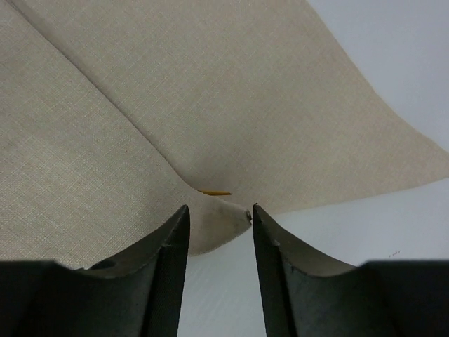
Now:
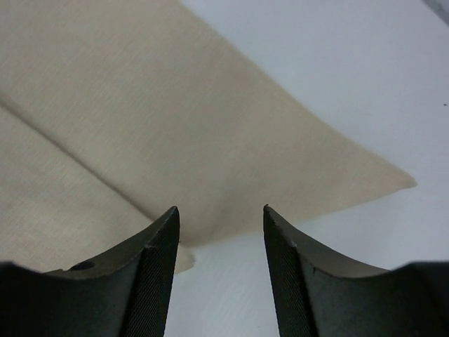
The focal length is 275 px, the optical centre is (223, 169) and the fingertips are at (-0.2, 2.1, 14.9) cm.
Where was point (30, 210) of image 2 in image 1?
[42, 152]
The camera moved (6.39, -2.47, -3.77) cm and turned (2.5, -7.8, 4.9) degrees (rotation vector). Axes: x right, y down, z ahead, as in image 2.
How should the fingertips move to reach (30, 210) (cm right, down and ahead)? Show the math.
Same point in image 1: (42, 152)
Lens distortion: small
With the camera's turn undone = (42, 152) rotated by (-2.5, 7.8, -4.9) degrees = (91, 178)
Parallax in x = 91 - 30 = 61 px
Pixels from centre = 91 - 223 = -132 px
Depth = (focal length · move right - pixels from centre · move ahead) / parallax = (275 · 6.39 - (-132) · (-3.77)) / 61 = (1757.25 - 497.64) / 61 = 1259.61 / 61 = 20.6 cm
Right of the camera ≈ -14.6 cm
Down from the camera ≈ 3.1 cm
Offset = (right, down, depth) - fingertips = (-14.6, 3.1, 20.6) - (-0.2, 2.1, 14.9) = (-14.4, 1.0, 5.7) cm
Between the fingers? no
